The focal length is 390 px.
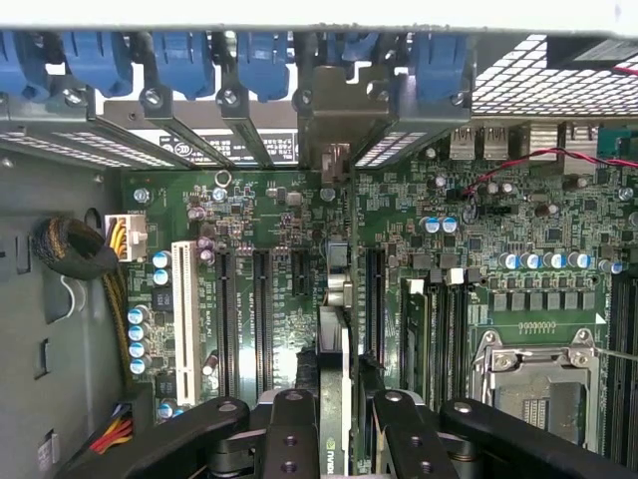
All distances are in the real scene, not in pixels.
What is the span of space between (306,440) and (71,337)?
140 mm

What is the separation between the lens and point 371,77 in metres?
0.105

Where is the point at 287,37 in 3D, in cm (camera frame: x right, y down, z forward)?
(-0.7, -4.9, 9.3)

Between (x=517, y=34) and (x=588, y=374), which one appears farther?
(x=588, y=374)

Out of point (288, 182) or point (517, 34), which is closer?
point (517, 34)

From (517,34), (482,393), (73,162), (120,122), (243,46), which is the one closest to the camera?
(517,34)

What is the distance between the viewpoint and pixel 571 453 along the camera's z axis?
8.0 centimetres

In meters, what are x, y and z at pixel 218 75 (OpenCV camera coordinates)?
(-0.025, -0.043, 0.100)

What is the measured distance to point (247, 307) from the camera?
0.706 ft

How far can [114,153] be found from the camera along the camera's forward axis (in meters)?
0.155

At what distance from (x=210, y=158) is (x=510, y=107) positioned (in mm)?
133

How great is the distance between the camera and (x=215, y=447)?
0.093 metres

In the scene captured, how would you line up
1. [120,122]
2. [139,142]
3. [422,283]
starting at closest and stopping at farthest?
1. [120,122]
2. [139,142]
3. [422,283]

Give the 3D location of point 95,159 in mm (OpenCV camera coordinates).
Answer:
(-95, -36, 167)

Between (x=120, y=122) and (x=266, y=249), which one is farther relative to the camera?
(x=266, y=249)

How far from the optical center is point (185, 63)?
8.9 cm

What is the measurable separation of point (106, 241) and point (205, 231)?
0.050m

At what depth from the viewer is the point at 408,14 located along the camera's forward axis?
0.064 metres

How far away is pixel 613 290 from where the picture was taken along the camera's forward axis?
0.224m

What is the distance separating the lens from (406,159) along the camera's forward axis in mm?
214

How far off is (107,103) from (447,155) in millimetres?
160

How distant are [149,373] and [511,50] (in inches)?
8.66

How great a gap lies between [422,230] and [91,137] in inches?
6.33
